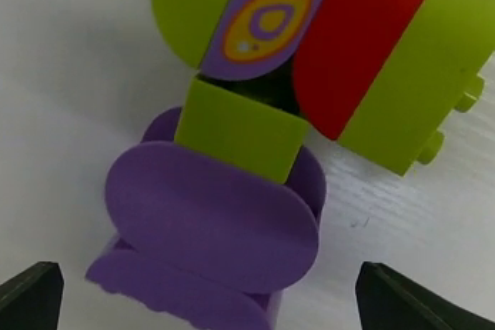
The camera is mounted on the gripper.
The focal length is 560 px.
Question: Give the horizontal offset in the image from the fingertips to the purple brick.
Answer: Left: 0.2 cm.

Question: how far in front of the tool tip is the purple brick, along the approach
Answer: 1.3 cm.

